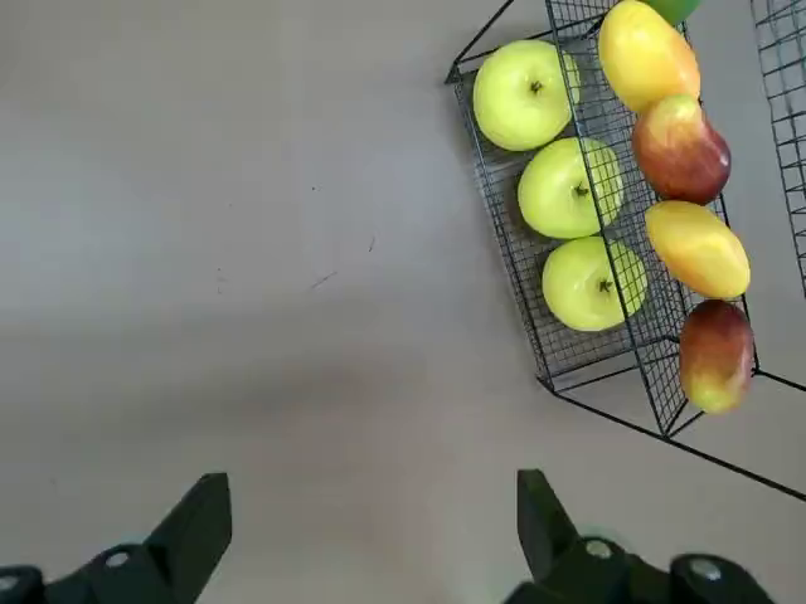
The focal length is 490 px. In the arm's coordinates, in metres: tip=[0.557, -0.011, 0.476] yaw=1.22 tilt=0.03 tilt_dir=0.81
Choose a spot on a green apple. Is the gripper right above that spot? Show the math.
Green apple: pixel (522, 107)
Spot straight below the gripper: (389, 301)
Gap right in the image ≈ 0.137 m
Gap up in the image ≈ 0.208 m
Image right, in the arm's axes = (cos(yaw), sin(yaw)) = (cos(1.22), sin(1.22)) = (0.344, 0.939)
Image up, in the arm's axes = (-sin(yaw), cos(yaw)) = (-0.939, 0.344)
Move = gap right × image right + gap up × image up = 0.137 × (0.344, 0.939) + 0.208 × (-0.939, 0.344) = (-0.148, 0.200) m
New position = tip + move = (0.557, -0.011) + (-0.148, 0.200) = (0.409, 0.189) m
Distance to move = √((-0.148)² + 0.200²) = 0.249 m
Lined up (within 0.02 m)? 0.249 ≥ 0.02, so no
